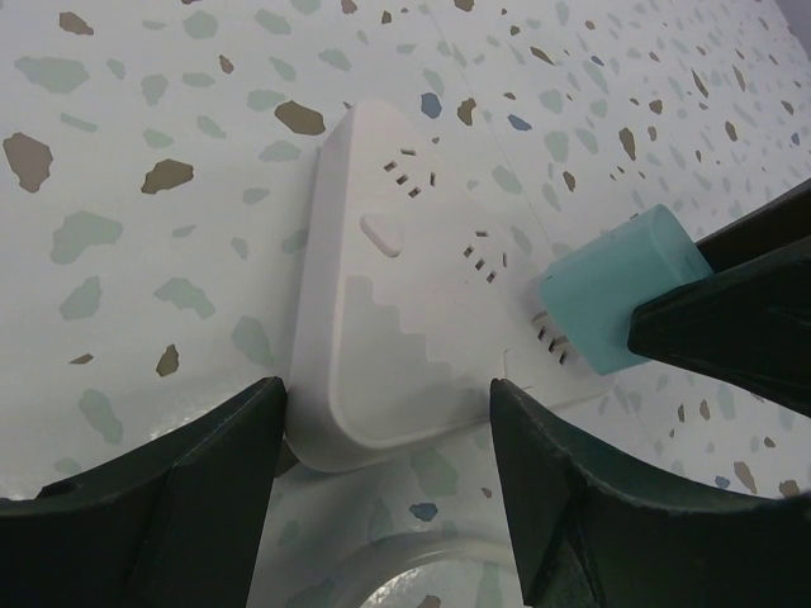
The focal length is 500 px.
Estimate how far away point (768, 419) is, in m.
0.294
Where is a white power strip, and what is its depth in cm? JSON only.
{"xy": [421, 309], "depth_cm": 15.5}
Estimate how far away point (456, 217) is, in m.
0.185
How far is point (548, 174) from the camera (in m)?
0.271
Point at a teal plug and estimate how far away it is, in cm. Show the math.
Pixel: (592, 290)
Edges: (567, 334), (696, 248)
Apparent size = √((696 - 567)² + (334 - 248)²) = 155 px
Actual size ≈ 4.7 cm
Distance from the camera = focal length × actual size / apparent size = 500 × 4.7 / 155 = 15.2 cm
